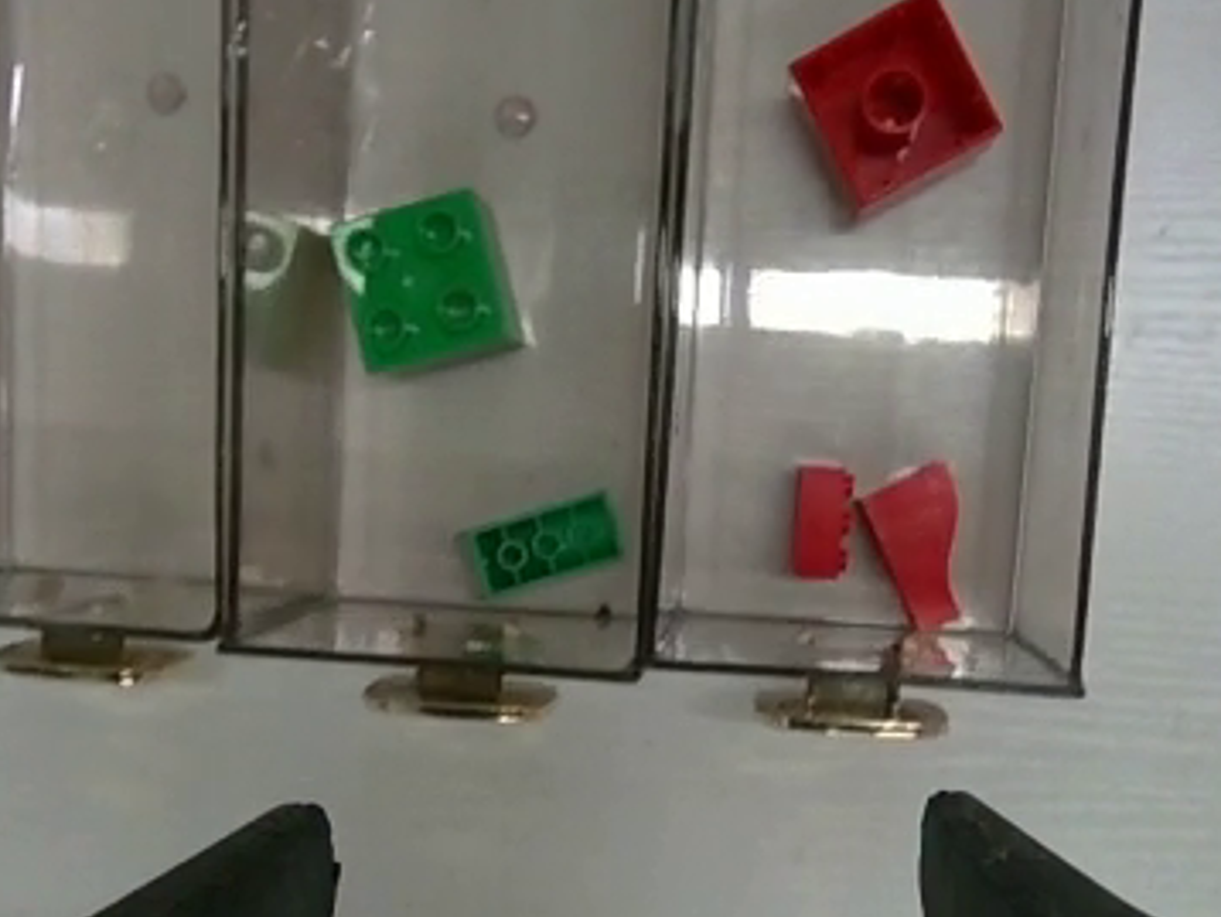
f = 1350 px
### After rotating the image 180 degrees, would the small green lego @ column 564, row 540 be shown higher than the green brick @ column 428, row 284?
Yes.

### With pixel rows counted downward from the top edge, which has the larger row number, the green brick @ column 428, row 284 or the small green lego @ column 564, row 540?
The small green lego.

